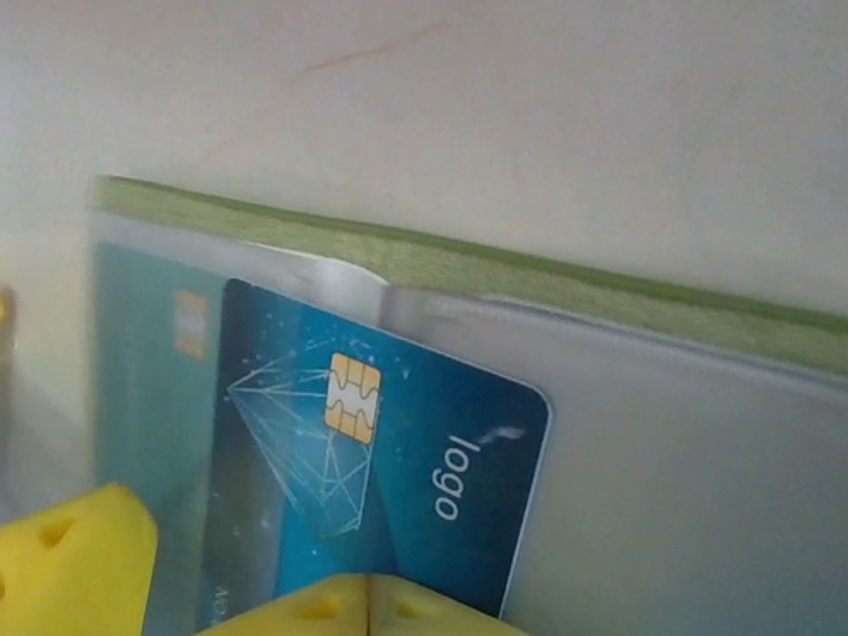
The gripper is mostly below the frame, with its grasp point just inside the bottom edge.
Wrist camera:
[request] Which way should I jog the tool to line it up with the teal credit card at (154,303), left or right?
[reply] Easy: left.
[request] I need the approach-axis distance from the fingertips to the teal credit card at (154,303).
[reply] 0.059 metres more.
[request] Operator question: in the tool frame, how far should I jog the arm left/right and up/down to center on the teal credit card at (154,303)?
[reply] Shift 0.044 metres left and 0.022 metres up.
